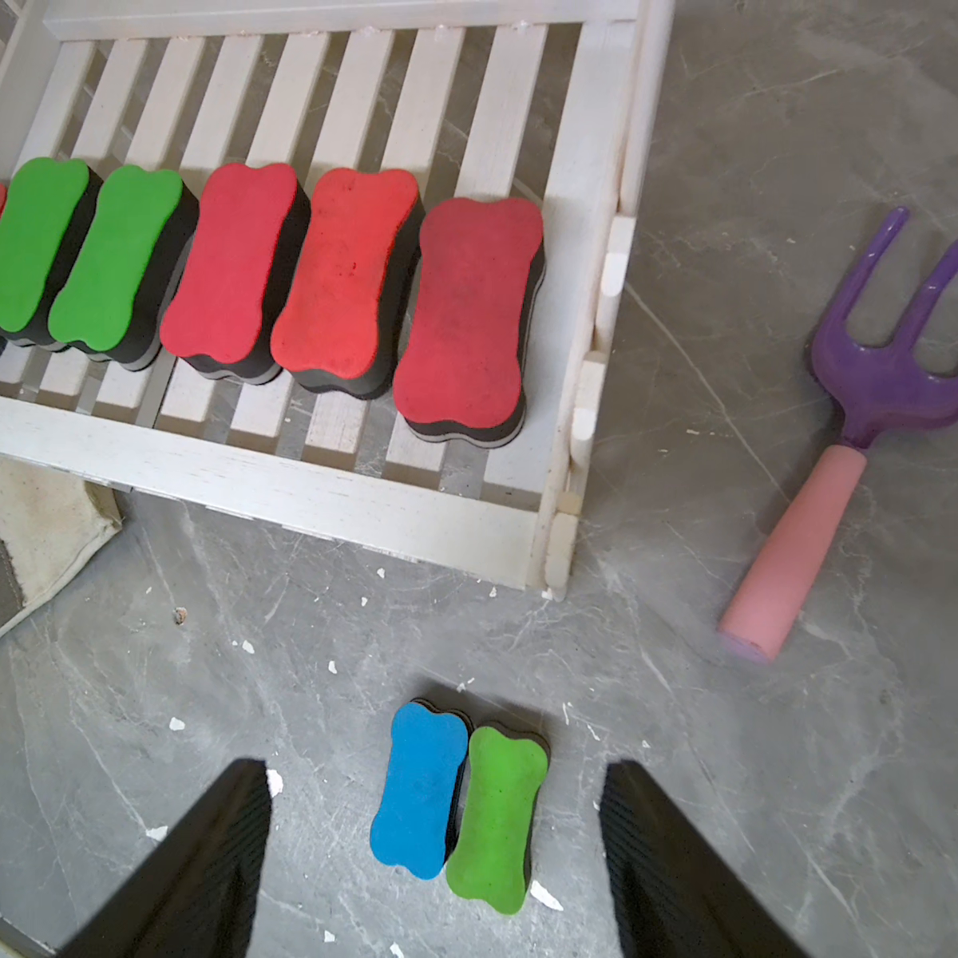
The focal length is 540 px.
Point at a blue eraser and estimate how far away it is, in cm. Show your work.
Pixel: (411, 826)
Edge pixels: (385, 783), (455, 797)
Size in the image = sqrt((455 - 385)^2 + (797 - 783)^2) = 71 px
Actual size ≈ 3.5 cm
Depth = focal length * actual size / size in the image = 540 * 3.5 / 71 = 26.6 cm
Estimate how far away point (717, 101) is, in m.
0.323
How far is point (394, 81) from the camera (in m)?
0.218
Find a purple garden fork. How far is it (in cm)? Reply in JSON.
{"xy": [884, 393], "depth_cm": 26.1}
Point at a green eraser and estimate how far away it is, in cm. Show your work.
Pixel: (507, 763)
Edge pixels: (463, 813), (530, 827)
Size in the image = sqrt((530 - 463)^2 + (827 - 813)^2) = 68 px
Actual size ≈ 3.1 cm
Depth = focal length * actual size / size in the image = 540 * 3.1 / 68 = 24.6 cm
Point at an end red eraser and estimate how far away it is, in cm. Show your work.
Pixel: (459, 393)
Edge pixels: (454, 435), (484, 203)
Size in the image = sqrt((484 - 454)^2 + (435 - 203)^2) = 234 px
Actual size ≈ 7.0 cm
Depth = focal length * actual size / size in the image = 540 * 7.0 / 234 = 16.2 cm
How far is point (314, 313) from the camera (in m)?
0.174
